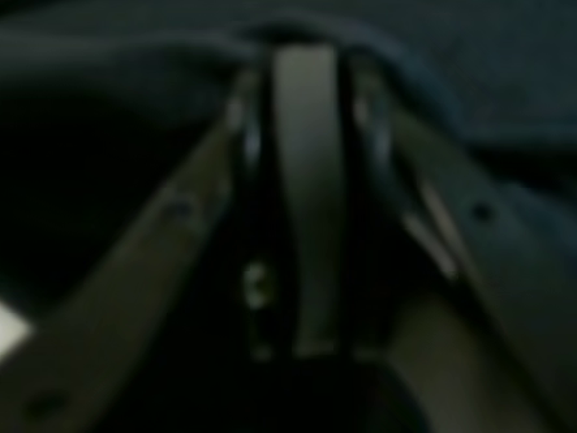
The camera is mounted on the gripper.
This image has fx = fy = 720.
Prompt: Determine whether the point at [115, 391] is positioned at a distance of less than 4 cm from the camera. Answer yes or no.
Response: no

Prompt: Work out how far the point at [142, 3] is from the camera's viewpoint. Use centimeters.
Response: Estimated at 27.1 cm.

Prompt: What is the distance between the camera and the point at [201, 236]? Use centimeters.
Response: It's 8.0 cm away.

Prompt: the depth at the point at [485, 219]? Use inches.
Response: About 3.1 in from the camera.

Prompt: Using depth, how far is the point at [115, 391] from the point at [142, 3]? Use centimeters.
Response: My estimate is 23.5 cm.

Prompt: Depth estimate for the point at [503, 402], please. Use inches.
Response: 2.6 in or so.

